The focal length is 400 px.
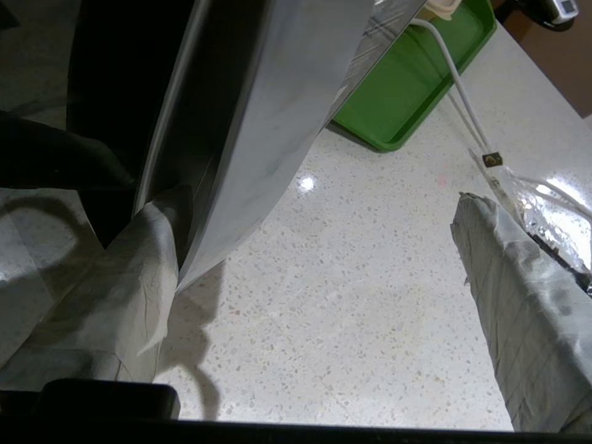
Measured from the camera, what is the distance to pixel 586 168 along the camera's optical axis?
21.54 inches

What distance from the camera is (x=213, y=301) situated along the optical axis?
0.27 m

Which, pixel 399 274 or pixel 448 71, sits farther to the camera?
pixel 448 71

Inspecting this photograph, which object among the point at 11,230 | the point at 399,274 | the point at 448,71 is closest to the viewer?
the point at 11,230

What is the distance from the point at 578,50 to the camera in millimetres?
1454

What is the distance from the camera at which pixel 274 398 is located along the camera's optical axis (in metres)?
0.26

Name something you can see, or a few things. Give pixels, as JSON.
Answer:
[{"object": "white cable", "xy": [461, 99]}]

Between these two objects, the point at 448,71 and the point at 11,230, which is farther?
the point at 448,71

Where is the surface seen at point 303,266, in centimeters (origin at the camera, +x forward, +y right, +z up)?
(30.9, 0.5, -3.5)

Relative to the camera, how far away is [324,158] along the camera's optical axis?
0.36 meters

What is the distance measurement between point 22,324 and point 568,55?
6.079 ft

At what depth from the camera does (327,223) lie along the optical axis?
0.34 metres

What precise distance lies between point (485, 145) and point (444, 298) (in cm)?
21.2

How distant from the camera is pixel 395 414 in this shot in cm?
29.4

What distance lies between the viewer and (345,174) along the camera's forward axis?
1.197 ft

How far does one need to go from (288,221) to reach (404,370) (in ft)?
0.49

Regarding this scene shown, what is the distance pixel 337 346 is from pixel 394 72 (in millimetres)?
322

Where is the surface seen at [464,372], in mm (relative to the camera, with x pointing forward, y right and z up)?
(339, 144, -129)
